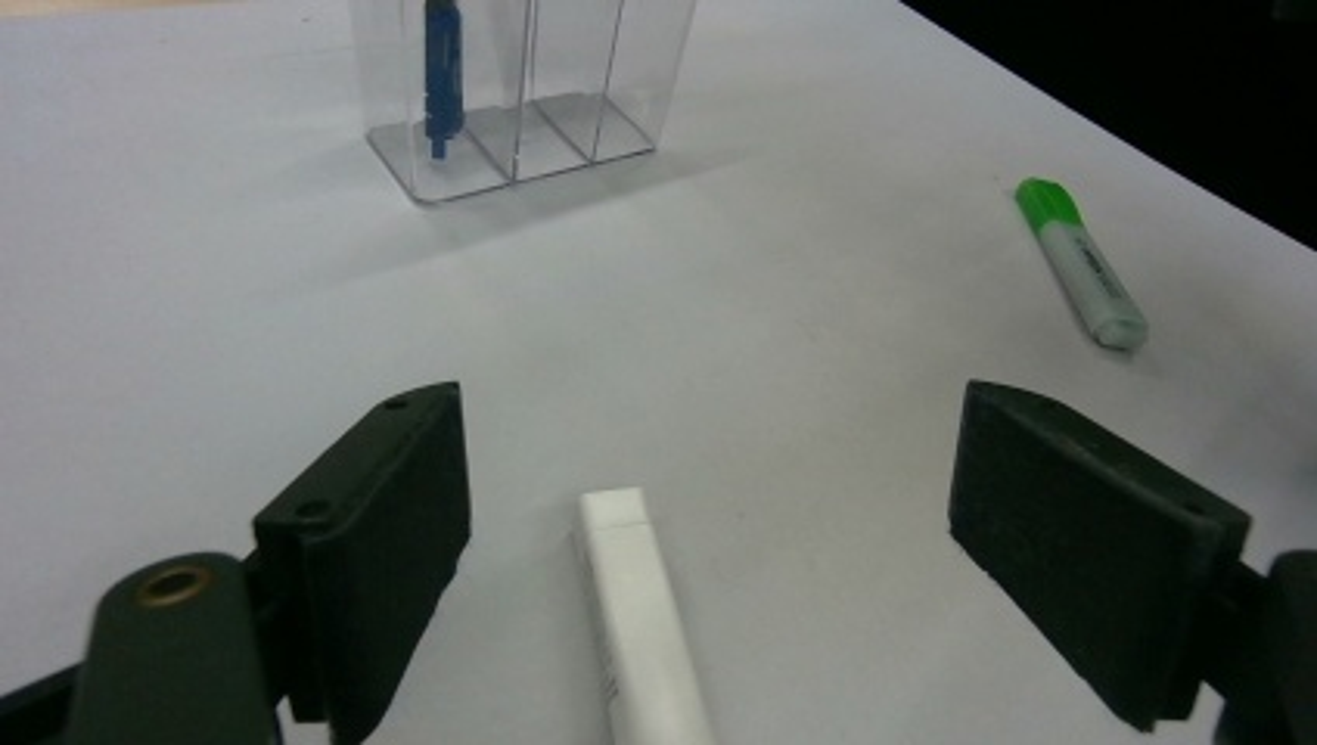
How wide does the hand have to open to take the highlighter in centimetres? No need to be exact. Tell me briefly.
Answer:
My estimate is 3 centimetres.
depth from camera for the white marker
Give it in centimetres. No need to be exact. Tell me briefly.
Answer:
Roughly 17 centimetres.
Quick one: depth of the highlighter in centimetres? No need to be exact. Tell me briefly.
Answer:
Roughly 33 centimetres from the viewpoint.
